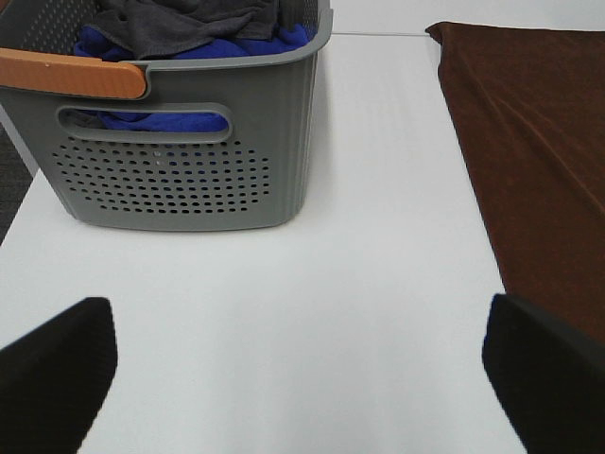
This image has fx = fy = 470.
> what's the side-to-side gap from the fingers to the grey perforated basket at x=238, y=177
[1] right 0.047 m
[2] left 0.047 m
2
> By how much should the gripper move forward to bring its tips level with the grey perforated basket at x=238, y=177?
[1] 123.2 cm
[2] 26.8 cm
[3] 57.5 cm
2
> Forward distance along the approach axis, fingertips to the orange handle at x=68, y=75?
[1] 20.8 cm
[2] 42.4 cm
1
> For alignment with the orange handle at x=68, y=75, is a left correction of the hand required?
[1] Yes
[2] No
1
